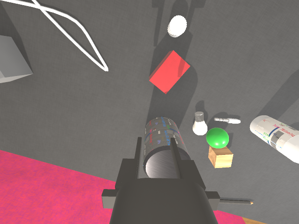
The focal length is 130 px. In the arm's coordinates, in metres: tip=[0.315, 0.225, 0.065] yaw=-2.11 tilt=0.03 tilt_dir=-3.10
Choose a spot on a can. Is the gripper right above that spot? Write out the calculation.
Can: pixel (160, 148)
Going straight down, the gripper lands at: (152, 109)
Offset right in the picture ≈ 0.008 m
Offset up in the picture ≈ -0.017 m
Picture right, in the arm's axes = (cos(yaw), sin(yaw)) = (cos(-2.11), sin(-2.11)) = (-0.513, -0.858)
Picture up, in the arm's axes = (-sin(yaw), cos(yaw)) = (0.858, -0.513)
Move = offset right × picture right + offset up × picture up = 0.008 × (-0.513, -0.858) + (-0.017) × (0.858, -0.513) = (-0.019, 0.002) m
Goal = tip + move = (0.315, 0.225) + (-0.019, 0.002) = (0.296, 0.227) m
Length of the move = √((-0.019)² + 0.002²) = 0.019 m
Lined up (within 0.02 m)? 0.019 < 0.02, so yes
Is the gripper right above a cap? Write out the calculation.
Cap: pixel (177, 26)
Going straight down, the gripper lands at: (152, 109)
Offset right in the picture ≈ 0.032 m
Offset up in the picture ≈ 0.149 m
Picture right, in the arm's axes = (cos(yaw), sin(yaw)) = (cos(-2.11), sin(-2.11)) = (-0.513, -0.858)
Picture up, in the arm's axes = (-sin(yaw), cos(yaw)) = (0.858, -0.513)
Move = offset right × picture right + offset up × picture up = 0.032 × (-0.513, -0.858) + 0.149 × (0.858, -0.513) = (0.111, -0.104) m
Goal = tip + move = (0.315, 0.225) + (0.111, -0.104) = (0.426, 0.121) m
Length of the move = √(0.111² + (-0.104)²) = 0.152 m
Lined up (within 0.02 m)? 0.152 ≥ 0.02, so no
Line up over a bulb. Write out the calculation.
Bulb: pixel (199, 124)
Going straight down, the gripper lands at: (152, 109)
Offset right in the picture ≈ 0.095 m
Offset up in the picture ≈ -0.020 m
Picture right, in the arm's axes = (cos(yaw), sin(yaw)) = (cos(-2.11), sin(-2.11)) = (-0.513, -0.858)
Picture up, in the arm's axes = (-sin(yaw), cos(yaw)) = (0.858, -0.513)
Move = offset right × picture right + offset up × picture up = 0.095 × (-0.513, -0.858) + (-0.020) × (0.858, -0.513) = (-0.066, -0.071) m
Goal = tip + move = (0.315, 0.225) + (-0.066, -0.071) = (0.249, 0.154) m
Length of the move = √((-0.066)² + (-0.071)²) = 0.097 m
Lined up to begin with (within 0.02 m)? 0.097 ≥ 0.02, so no
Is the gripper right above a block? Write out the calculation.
Block: pixel (168, 71)
Going straight down, the gripper lands at: (152, 109)
Offset right in the picture ≈ 0.022 m
Offset up in the picture ≈ 0.083 m
Picture right, in the arm's axes = (cos(yaw), sin(yaw)) = (cos(-2.11), sin(-2.11)) = (-0.513, -0.858)
Picture up, in the arm's axes = (-sin(yaw), cos(yaw)) = (0.858, -0.513)
Move = offset right × picture right + offset up × picture up = 0.022 × (-0.513, -0.858) + 0.083 × (0.858, -0.513) = (0.060, -0.061) m
Goal = tip + move = (0.315, 0.225) + (0.060, -0.061) = (0.375, 0.164) m
Length of the move = √(0.060² + (-0.061)²) = 0.086 m
Lined up (within 0.02 m)? 0.086 ≥ 0.02, so no
